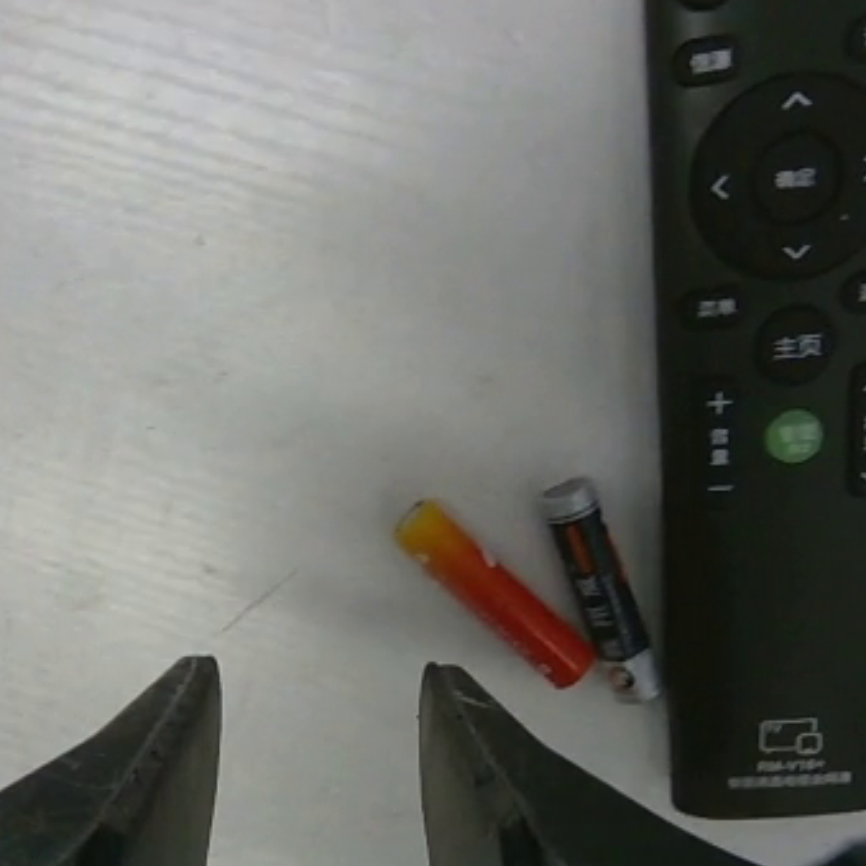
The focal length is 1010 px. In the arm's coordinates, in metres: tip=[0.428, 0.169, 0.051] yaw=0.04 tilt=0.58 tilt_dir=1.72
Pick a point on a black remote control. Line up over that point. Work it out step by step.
Black remote control: pixel (780, 47)
Going straight down, the gripper lands at: (335, 589)
Offset right in the picture ≈ 0.067 m
Offset up in the picture ≈ 0.091 m
Picture right, in the arm's axes = (cos(yaw), sin(yaw)) = (cos(0.04), sin(0.04)) = (0.999, 0.040)
Picture up, in the arm's axes = (-sin(yaw), cos(yaw)) = (-0.040, 0.999)
Move = offset right × picture right + offset up × picture up = 0.067 × (0.999, 0.040) + 0.091 × (-0.040, 0.999) = (0.063, 0.094) m
Target = tip + move = (0.428, 0.169) + (0.063, 0.094) = (0.491, 0.263) m
Length of the move = √(0.063² + 0.094²) = 0.113 m
Lined up already (within 0.02 m)? 0.113 ≥ 0.02, so no
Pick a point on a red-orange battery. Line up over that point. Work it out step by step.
Red-orange battery: pixel (427, 532)
Going straight down, the gripper lands at: (335, 589)
Offset right in the picture ≈ 0.018 m
Offset up in the picture ≈ 0.014 m
Picture right, in the arm's axes = (cos(yaw), sin(yaw)) = (cos(0.04), sin(0.04)) = (0.999, 0.040)
Picture up, in the arm's axes = (-sin(yaw), cos(yaw)) = (-0.040, 0.999)
Move = offset right × picture right + offset up × picture up = 0.018 × (0.999, 0.040) + 0.014 × (-0.040, 0.999) = (0.017, 0.015) m
Target = tip + move = (0.428, 0.169) + (0.017, 0.015) = (0.445, 0.184) m
Length of the move = √(0.017² + 0.015²) = 0.023 m
Lined up already (within 0.02 m)? 0.023 ≥ 0.02, so no
